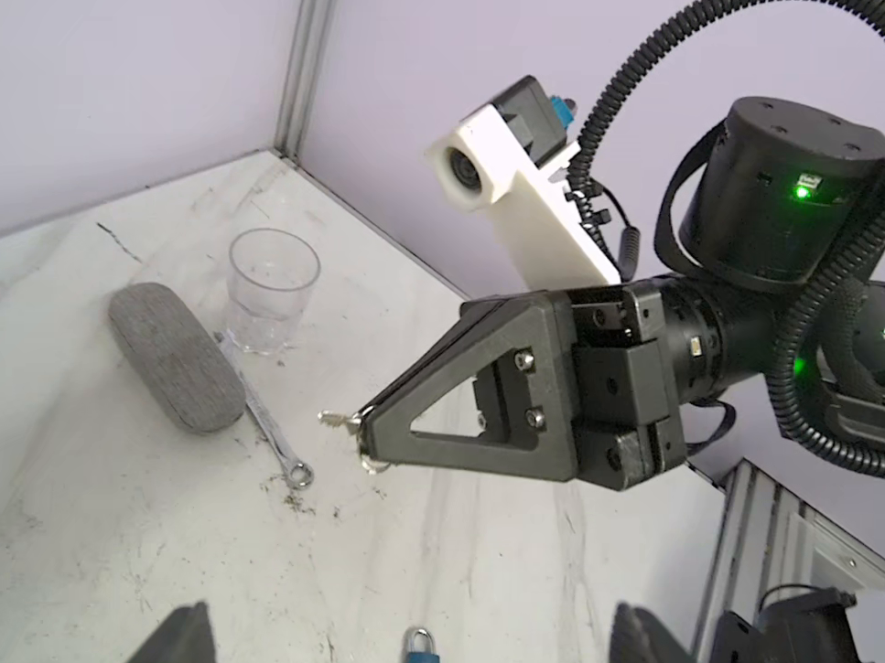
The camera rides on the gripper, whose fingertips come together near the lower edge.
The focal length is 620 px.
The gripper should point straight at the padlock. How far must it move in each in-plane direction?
0.2 inches to the right / 13.0 inches down
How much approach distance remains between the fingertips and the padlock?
8.8 inches
